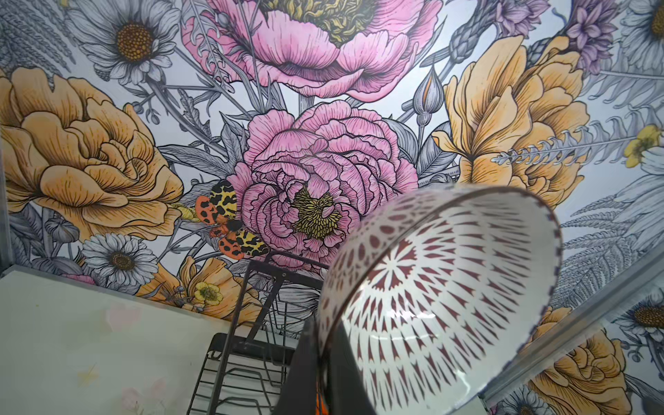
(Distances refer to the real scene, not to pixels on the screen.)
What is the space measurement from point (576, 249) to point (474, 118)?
0.398 metres

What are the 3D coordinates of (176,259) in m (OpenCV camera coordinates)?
(-0.285, 0.109, 0.453)

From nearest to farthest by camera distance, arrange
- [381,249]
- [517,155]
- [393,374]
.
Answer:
[381,249]
[393,374]
[517,155]

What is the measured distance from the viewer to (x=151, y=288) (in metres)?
0.480

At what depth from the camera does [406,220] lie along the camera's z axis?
7.3cm

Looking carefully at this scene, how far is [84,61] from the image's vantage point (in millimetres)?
307

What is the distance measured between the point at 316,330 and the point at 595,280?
2.621 feet

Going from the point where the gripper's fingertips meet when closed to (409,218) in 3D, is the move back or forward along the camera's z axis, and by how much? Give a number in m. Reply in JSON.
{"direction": "back", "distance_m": 0.021}

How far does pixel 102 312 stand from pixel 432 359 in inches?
21.67

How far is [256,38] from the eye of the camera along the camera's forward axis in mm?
310

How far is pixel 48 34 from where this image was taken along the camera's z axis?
29.2cm

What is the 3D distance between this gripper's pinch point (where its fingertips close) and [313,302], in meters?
0.458

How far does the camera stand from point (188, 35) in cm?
30.3

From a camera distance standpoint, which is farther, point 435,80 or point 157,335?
point 157,335

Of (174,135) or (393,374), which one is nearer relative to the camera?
(393,374)

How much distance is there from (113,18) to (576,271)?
3.099 ft

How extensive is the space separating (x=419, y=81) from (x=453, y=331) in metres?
0.326

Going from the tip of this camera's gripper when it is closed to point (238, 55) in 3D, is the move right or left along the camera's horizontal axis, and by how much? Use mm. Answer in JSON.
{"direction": "left", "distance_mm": 114}

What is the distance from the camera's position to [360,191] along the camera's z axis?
414 mm

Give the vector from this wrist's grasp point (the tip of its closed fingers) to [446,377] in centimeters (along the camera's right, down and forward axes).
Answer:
(6.6, 3.6, 2.9)

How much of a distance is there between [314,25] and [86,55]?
30.1cm

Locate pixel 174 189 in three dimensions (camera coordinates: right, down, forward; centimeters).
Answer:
(-24.9, -1.7, 39.1)

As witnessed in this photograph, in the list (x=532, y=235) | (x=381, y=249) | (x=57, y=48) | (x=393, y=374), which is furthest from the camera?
(x=57, y=48)

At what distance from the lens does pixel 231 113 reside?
1.138ft

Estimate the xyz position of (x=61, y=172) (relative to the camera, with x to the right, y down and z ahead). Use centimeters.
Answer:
(-41.3, -4.0, 36.7)

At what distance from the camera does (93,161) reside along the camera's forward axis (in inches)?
14.30

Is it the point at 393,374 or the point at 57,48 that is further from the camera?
the point at 57,48
